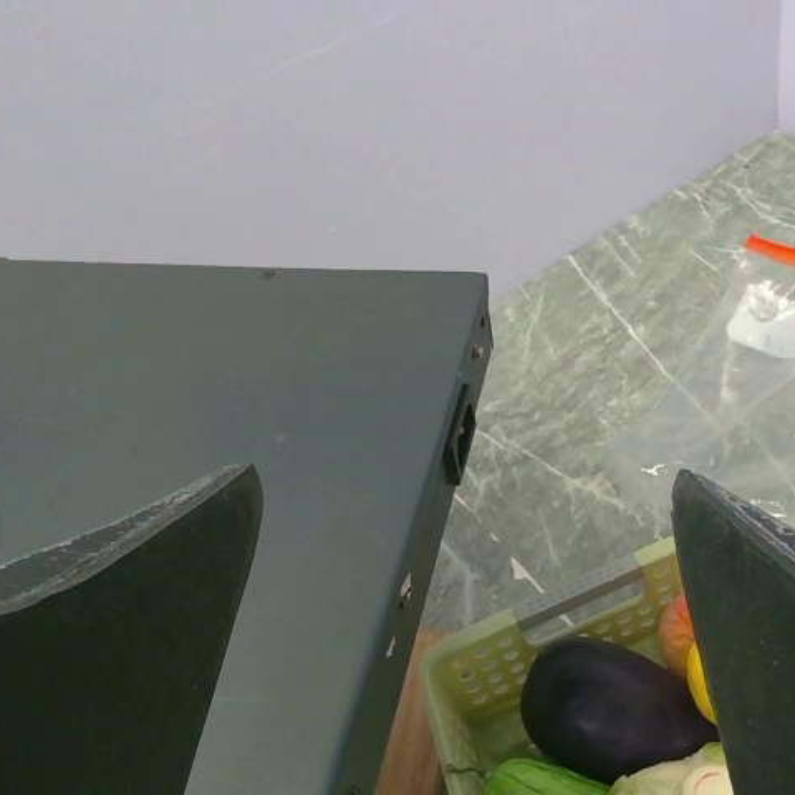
Tool tip moves 0.04 metres along its heading. Still short of the pale green tray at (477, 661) afterwards? (Y/N) Y
For the food at (615, 721), what's the left/right correction for the gripper? right: 0.070 metres
Does the TCP fall short of the food at (615, 721) after 0.013 metres along its heading? (Y/N) Y
